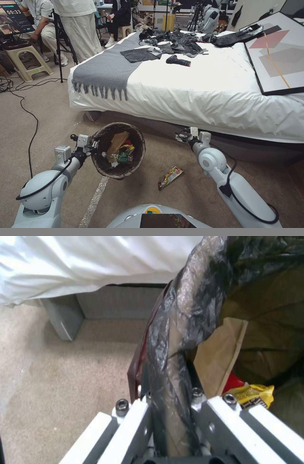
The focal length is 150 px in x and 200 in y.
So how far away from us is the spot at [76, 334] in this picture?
65.2 cm
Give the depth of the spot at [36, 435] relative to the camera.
46.9 cm
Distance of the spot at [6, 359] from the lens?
59.7 cm
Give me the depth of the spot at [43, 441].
46.1 cm
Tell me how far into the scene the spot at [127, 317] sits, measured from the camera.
66.9 cm
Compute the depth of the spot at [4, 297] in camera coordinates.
46.7 cm
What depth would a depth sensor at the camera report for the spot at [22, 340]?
64.3 cm
